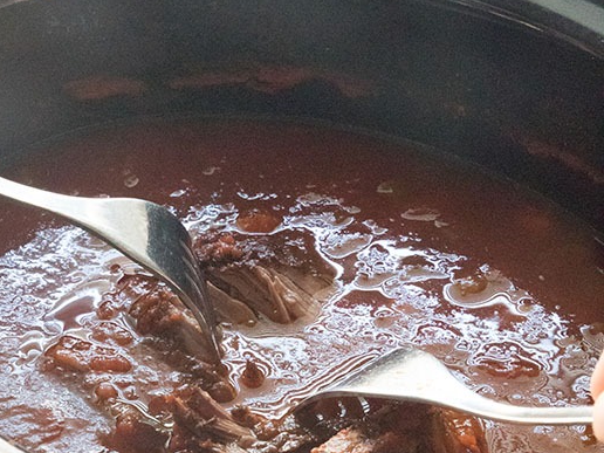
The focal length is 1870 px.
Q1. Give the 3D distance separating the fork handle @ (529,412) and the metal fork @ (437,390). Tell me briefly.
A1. ~5.2cm

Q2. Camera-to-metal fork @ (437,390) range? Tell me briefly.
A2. About 68.7cm.

